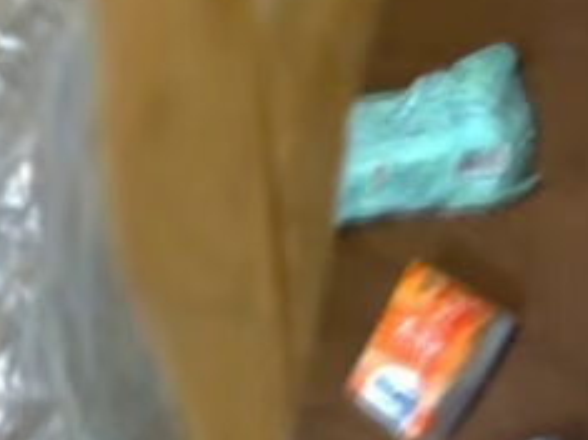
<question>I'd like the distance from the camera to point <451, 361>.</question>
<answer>I'd estimate 16.1 in.</answer>
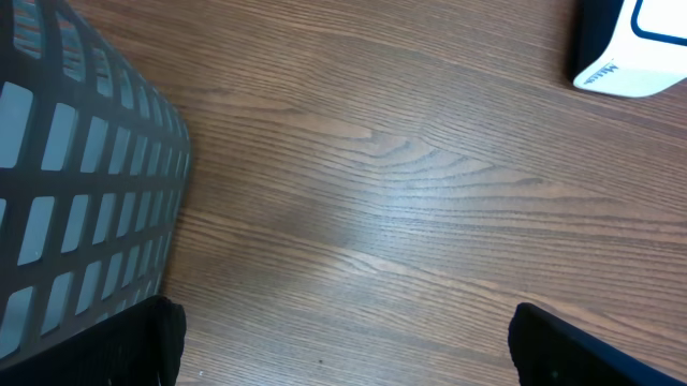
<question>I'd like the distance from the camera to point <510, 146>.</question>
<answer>I'd estimate 14.2 in.</answer>
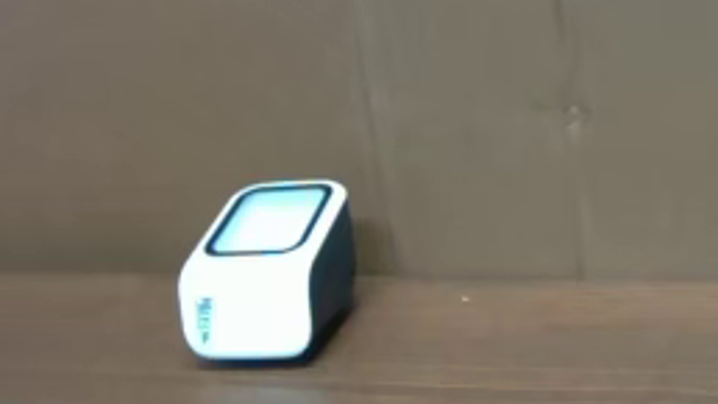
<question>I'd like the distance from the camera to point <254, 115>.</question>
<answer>I'd estimate 28.4 in.</answer>
